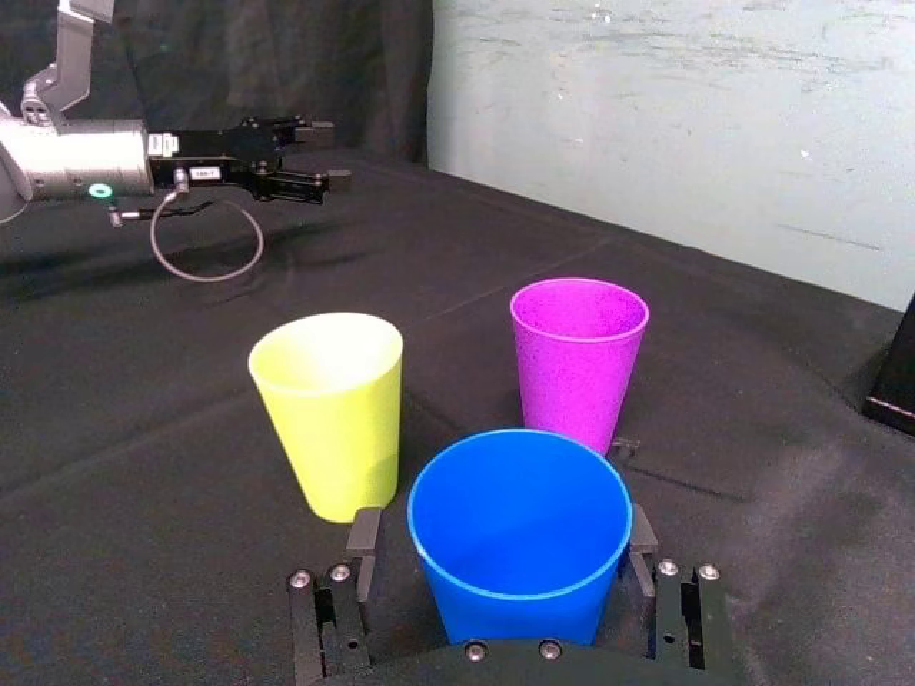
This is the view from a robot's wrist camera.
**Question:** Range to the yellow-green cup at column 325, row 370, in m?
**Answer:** 0.264 meters

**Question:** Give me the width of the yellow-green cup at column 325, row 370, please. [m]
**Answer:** 0.055 meters

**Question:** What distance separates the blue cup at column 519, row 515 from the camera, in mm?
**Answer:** 191 millimeters

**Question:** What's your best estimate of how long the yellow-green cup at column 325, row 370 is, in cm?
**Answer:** 9.3 centimeters

